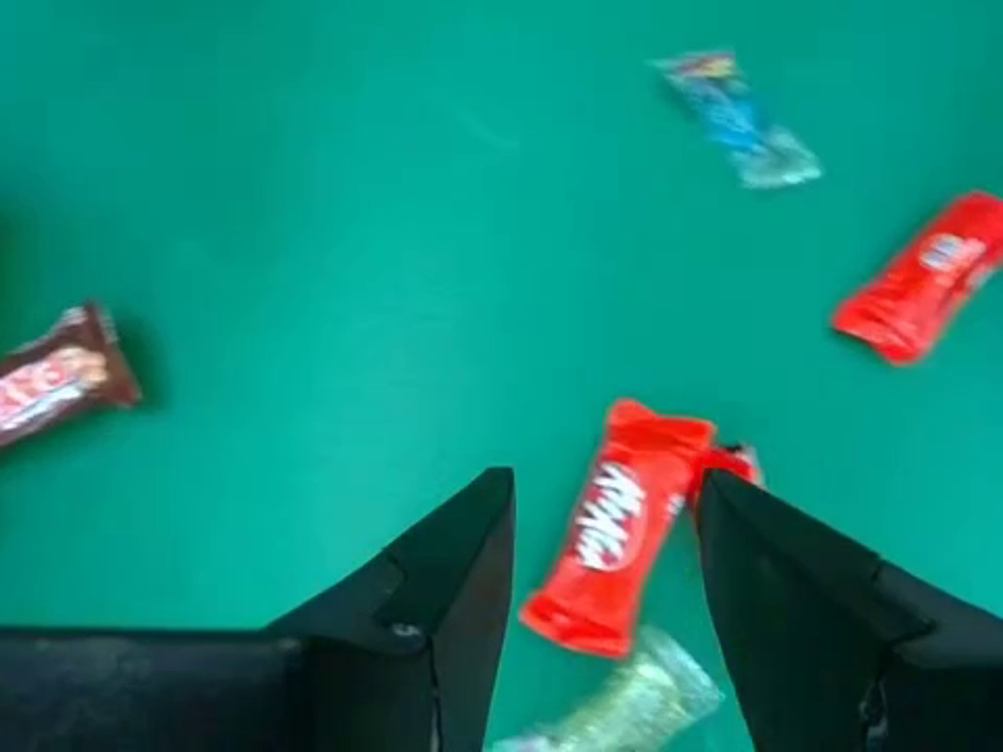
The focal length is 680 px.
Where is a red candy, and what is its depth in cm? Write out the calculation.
Pixel: (897, 314)
Edge pixels: (907, 248), (962, 302)
Size in the image = √((962 − 907)² + (302 − 248)²) = 77 px
Real size ≈ 3.0 cm
Depth = focal length × real size ÷ size in the image = 680 × 3.0 ÷ 77 = 26.5 cm
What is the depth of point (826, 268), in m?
0.284
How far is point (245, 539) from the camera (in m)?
0.256
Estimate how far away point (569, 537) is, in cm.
24.6
